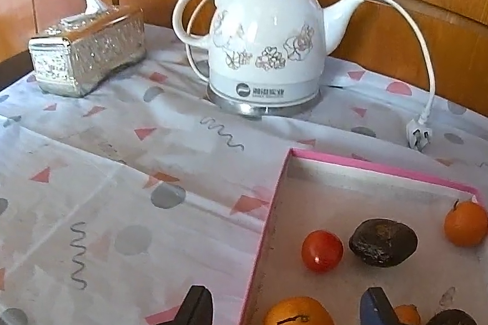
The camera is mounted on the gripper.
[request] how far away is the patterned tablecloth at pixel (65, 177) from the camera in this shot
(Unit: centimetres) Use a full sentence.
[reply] In this image, the depth of the patterned tablecloth at pixel (65, 177) is roughly 28.5cm.
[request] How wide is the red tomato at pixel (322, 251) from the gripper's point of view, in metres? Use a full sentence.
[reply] The width across the red tomato at pixel (322, 251) works out to 0.029m.
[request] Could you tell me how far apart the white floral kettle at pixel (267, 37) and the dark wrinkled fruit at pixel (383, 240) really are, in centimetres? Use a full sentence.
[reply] In the real scene, the white floral kettle at pixel (267, 37) and the dark wrinkled fruit at pixel (383, 240) are separated by 24.9cm, point to point.
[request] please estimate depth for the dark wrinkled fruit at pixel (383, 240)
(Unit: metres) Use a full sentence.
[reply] Relative to the camera, the dark wrinkled fruit at pixel (383, 240) sits at a depth of 0.231m.
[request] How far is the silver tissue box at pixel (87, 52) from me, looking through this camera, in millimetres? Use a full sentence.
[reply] Seen from the camera, the silver tissue box at pixel (87, 52) lies at a depth of 391mm.
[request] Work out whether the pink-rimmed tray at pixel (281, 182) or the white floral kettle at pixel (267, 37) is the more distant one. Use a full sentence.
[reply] Of the pair the pink-rimmed tray at pixel (281, 182) and the white floral kettle at pixel (267, 37), the one farther out is the white floral kettle.
